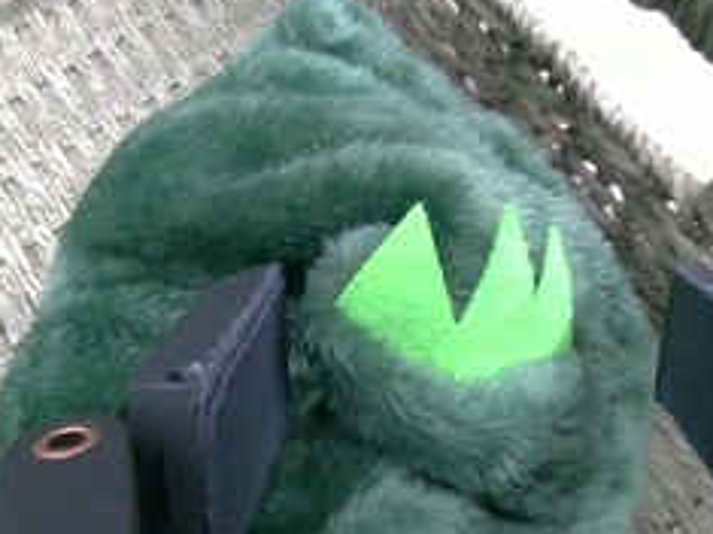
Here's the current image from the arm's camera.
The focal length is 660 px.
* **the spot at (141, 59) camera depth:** 232mm
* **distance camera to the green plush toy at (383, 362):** 105mm
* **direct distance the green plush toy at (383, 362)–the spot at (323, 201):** 30mm
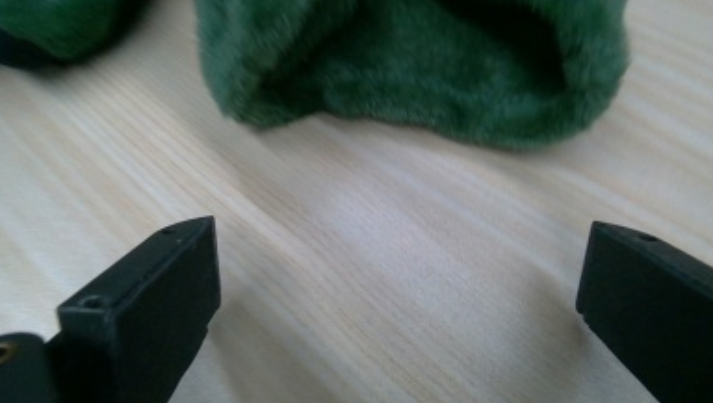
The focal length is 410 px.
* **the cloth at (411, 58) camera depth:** 130mm
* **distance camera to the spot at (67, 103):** 131mm
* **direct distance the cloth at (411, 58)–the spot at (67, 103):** 113mm
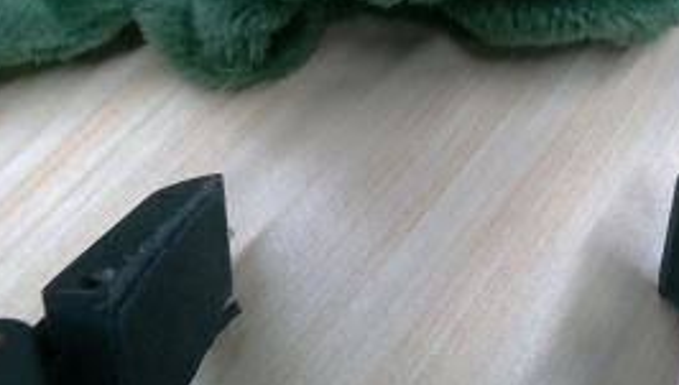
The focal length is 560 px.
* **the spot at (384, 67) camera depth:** 124mm
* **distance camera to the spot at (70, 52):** 125mm
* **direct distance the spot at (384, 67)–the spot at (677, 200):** 67mm
